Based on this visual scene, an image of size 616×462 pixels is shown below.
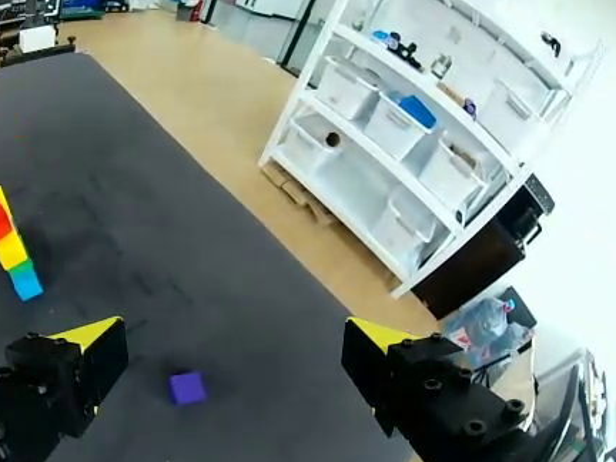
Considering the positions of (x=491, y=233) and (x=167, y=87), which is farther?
(x=167, y=87)

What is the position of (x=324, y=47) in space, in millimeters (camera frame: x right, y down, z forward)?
(118, -869, 1260)

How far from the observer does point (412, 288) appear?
5.577 ft

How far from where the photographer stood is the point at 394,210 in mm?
1453

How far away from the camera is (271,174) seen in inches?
68.24

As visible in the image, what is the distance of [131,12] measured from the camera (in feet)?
8.187

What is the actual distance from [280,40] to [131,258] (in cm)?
344.6

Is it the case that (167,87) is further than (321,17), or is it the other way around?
(321,17)

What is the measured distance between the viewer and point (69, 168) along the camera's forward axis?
35.1 centimetres

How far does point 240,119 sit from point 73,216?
1.835 meters

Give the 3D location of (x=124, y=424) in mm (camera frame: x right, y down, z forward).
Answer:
(-170, 202, 216)

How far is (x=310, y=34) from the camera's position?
2.766m

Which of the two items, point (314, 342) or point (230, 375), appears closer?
point (230, 375)

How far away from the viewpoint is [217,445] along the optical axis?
0.252 m

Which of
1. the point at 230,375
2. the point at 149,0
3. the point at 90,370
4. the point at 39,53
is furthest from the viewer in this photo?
the point at 149,0

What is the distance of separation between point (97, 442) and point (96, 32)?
10.816 ft

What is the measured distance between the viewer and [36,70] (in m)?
0.429

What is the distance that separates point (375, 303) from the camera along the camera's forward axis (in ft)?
5.025

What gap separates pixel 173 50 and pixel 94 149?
100.22 inches

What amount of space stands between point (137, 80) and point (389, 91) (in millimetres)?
1708

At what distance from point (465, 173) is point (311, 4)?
2.524 m

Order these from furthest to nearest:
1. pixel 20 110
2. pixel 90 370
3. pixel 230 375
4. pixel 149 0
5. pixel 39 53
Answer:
1. pixel 149 0
2. pixel 39 53
3. pixel 20 110
4. pixel 230 375
5. pixel 90 370

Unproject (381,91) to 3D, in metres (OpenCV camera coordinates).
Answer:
(0.368, -0.635, 1.281)
